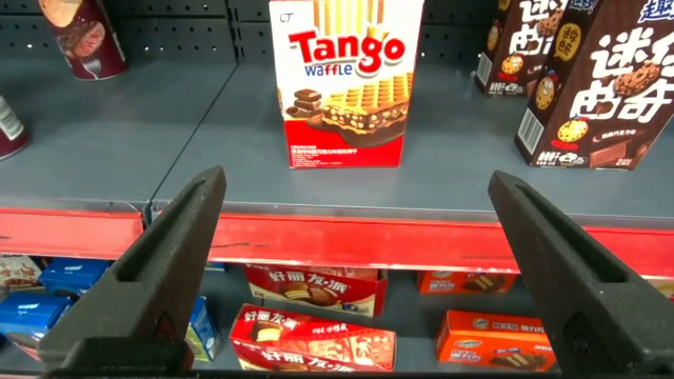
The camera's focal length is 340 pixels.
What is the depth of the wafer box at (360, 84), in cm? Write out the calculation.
Physical size ≈ 9.5 cm
Edge pixels: (277, 84), (412, 84)
Apparent size = 412 − 277 = 135 px
Depth = focal length × physical size ÷ apparent size = 340 × 9.5 ÷ 135 = 23.9 cm
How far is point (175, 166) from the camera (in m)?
0.29
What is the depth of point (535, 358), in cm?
48.9
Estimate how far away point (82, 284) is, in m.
0.52
